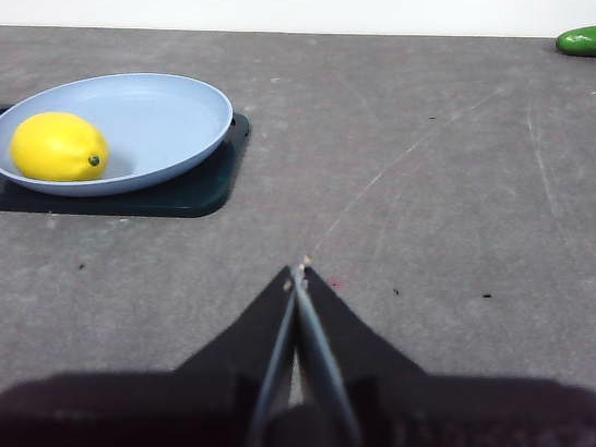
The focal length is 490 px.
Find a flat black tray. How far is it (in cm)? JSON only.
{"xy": [202, 197], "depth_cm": 36.4}
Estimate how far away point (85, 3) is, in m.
0.736
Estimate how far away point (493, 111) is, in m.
0.505
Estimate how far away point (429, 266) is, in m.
0.312
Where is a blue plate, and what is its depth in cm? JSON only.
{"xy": [158, 120], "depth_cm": 45.5}
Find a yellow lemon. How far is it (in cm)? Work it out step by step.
Location: (60, 147)
Edge pixels: (56, 180), (61, 112)
Size in pixels = √((61 − 56)² + (180 − 112)²) = 68 px
Real size ≈ 5.1 cm
Depth = focal length × real size ÷ size in pixels = 490 × 5.1 ÷ 68 = 36.8 cm
